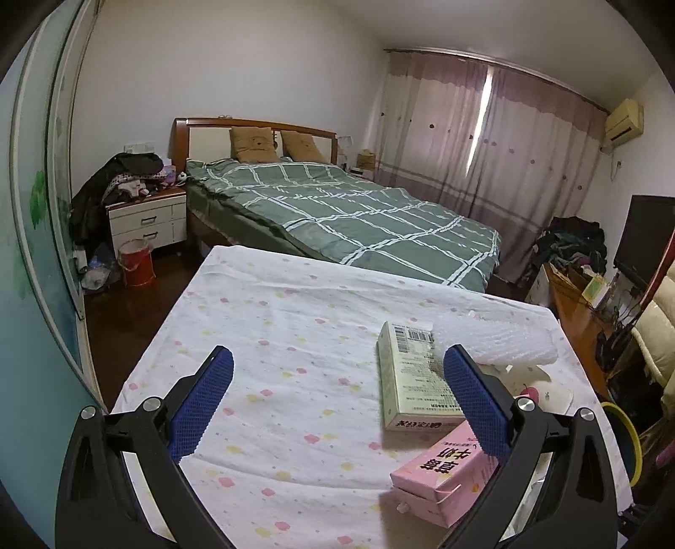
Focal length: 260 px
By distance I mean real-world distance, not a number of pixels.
1. Measure how far pixel column 471, row 371 and pixel column 457, row 104 are from each other. No need to be exact.
346 cm
2. Can you tell how far pixel column 438, row 479 is from the camera? No need to be exact.
11 cm
3. Which one is more distant from the lens: pixel column 306, row 476 or pixel column 447, row 179?
Pixel column 447, row 179
